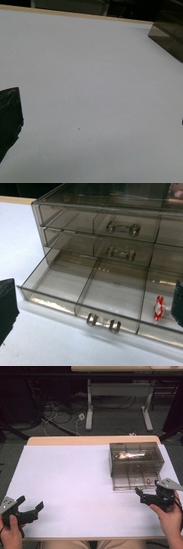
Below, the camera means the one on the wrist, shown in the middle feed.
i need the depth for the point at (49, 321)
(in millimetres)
Roughly 198 mm from the viewpoint.
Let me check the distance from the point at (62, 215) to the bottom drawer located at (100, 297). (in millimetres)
Around 116 mm, point to point.
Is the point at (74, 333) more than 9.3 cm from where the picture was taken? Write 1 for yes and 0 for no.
1
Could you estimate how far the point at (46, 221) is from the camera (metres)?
I'd estimate 0.214 m.
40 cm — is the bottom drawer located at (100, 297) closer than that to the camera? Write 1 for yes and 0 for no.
1
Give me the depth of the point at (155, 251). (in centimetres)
About 19.1 cm.
